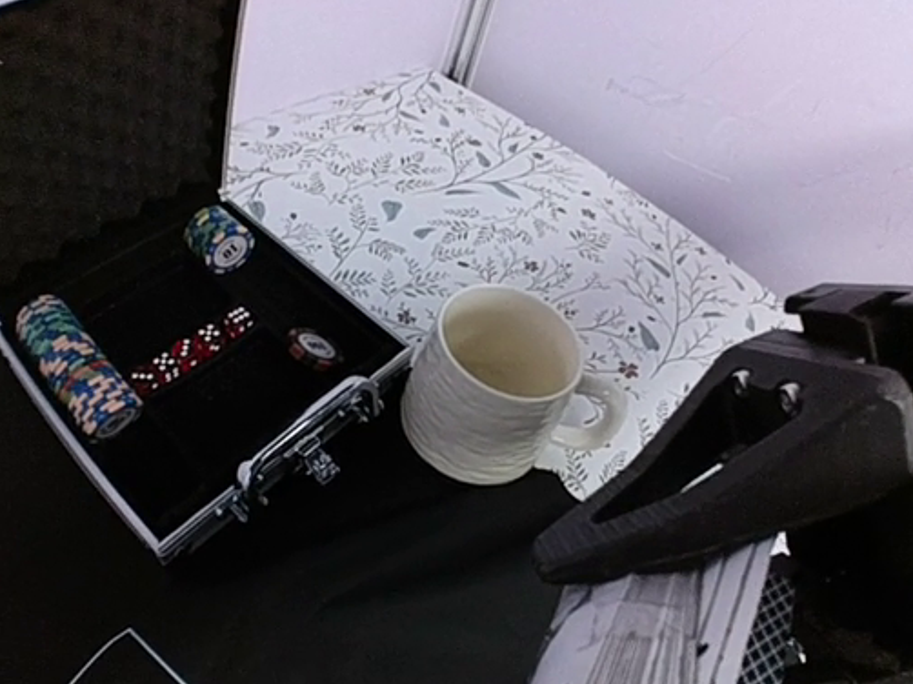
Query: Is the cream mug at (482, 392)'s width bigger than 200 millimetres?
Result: no
